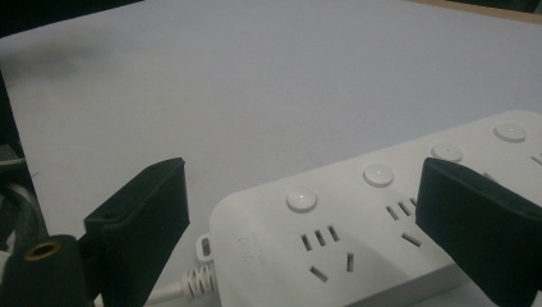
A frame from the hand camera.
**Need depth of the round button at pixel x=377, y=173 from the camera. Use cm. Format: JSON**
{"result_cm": 13.6}

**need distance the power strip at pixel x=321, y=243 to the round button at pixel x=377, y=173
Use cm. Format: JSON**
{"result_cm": 4.7}

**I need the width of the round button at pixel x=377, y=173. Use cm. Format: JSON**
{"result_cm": 1.4}

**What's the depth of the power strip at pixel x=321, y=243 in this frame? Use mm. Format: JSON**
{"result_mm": 114}

